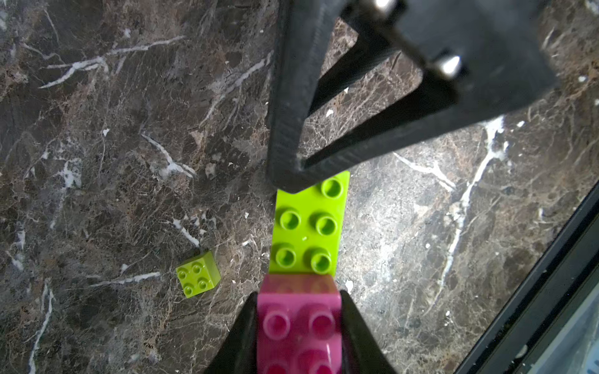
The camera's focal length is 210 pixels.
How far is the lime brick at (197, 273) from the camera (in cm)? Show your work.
Real size ≈ 3.4 cm
Edges: (191, 258), (204, 291)
Size in pixels = sqrt((204 - 191)^2 + (291 - 258)^2) = 35 px
Distance = focal length * real size / size in pixels = 210 * 3.4 / 35 = 20.4 cm
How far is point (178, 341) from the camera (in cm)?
23.7
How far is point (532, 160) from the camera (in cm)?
21.1
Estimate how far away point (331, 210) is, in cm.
9.6
